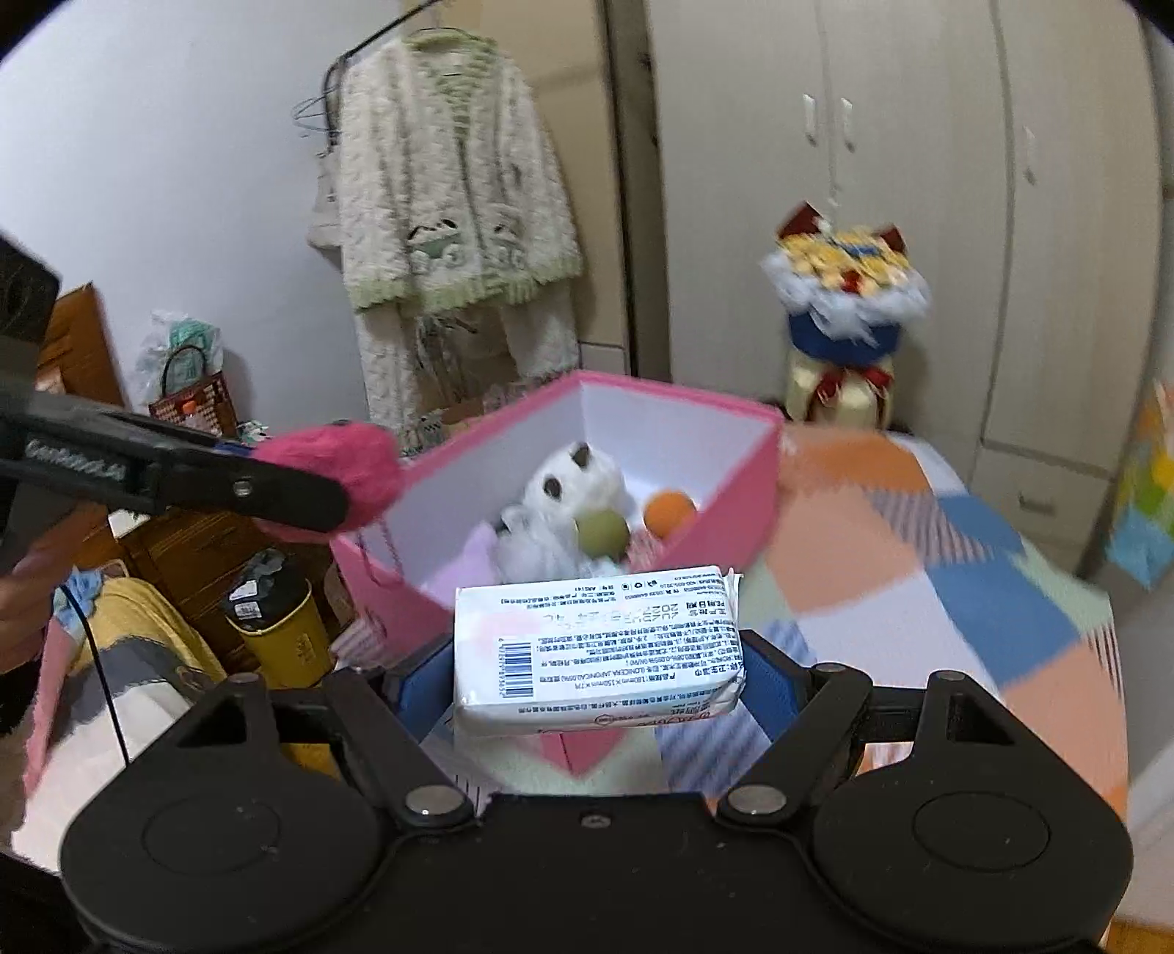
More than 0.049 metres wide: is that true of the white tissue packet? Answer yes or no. no
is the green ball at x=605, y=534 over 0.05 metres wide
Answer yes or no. no
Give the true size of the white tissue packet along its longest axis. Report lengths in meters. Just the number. 0.070
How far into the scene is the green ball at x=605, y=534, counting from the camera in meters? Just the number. 0.405
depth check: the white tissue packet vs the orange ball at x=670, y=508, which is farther orange ball
